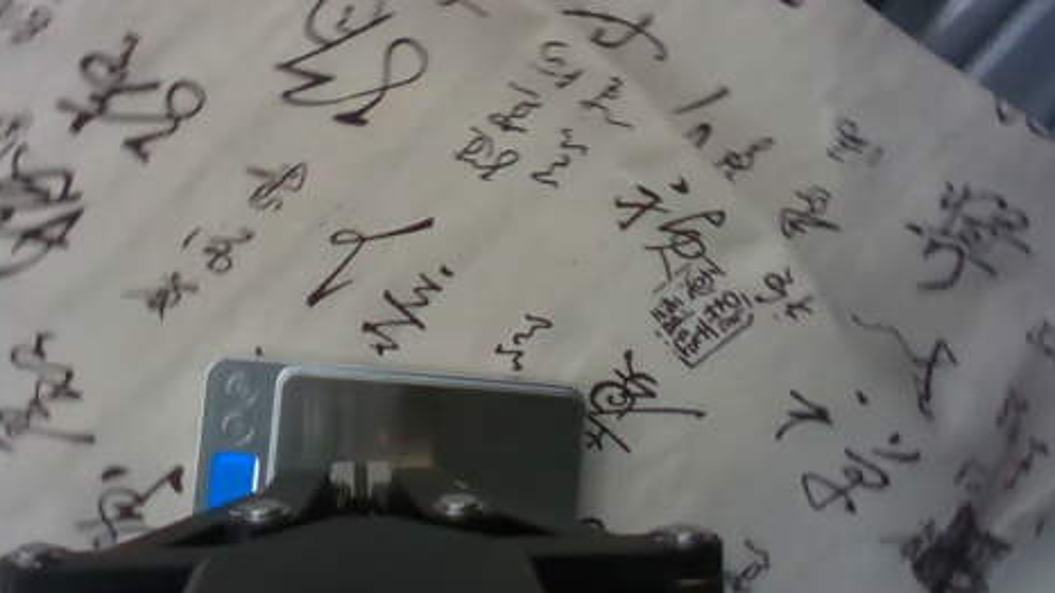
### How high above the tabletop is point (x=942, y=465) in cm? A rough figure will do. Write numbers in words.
two centimetres

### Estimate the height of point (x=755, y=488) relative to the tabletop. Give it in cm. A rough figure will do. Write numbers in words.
zero centimetres

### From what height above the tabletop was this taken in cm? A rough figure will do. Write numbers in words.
thirty-five centimetres

